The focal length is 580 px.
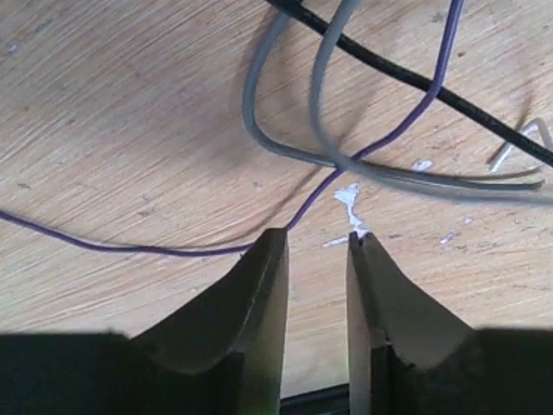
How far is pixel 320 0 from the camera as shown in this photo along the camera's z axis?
0.108 metres

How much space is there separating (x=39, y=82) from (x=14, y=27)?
0.016 m

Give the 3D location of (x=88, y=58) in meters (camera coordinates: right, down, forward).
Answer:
(-0.038, -0.031, 0.120)

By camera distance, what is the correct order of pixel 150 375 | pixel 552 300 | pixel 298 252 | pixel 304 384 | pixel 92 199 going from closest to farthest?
pixel 150 375
pixel 92 199
pixel 298 252
pixel 552 300
pixel 304 384

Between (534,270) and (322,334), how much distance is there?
0.357 feet

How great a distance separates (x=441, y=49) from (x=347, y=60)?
0.020m

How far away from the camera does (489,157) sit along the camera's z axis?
6.22 inches

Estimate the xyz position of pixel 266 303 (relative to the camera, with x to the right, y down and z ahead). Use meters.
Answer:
(-0.002, 0.015, 0.096)

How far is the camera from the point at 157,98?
0.431 feet

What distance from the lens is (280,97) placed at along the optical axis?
0.436 feet

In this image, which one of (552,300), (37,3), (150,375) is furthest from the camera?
(552,300)

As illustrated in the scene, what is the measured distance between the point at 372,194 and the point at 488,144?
38 millimetres

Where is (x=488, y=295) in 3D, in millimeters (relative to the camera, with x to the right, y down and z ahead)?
(95, 39, 256)

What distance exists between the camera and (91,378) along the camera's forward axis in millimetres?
34

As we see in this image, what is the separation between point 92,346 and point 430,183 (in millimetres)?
145

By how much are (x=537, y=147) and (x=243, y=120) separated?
0.254 feet

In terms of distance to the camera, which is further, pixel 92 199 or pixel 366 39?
pixel 92 199

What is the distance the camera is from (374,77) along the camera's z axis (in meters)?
0.128

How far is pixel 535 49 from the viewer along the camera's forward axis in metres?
0.121

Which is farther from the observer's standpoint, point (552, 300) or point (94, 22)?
point (552, 300)

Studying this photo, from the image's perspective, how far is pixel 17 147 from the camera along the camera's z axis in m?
0.146

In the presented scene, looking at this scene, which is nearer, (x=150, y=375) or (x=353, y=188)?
(x=150, y=375)

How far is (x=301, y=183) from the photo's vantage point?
6.54 inches
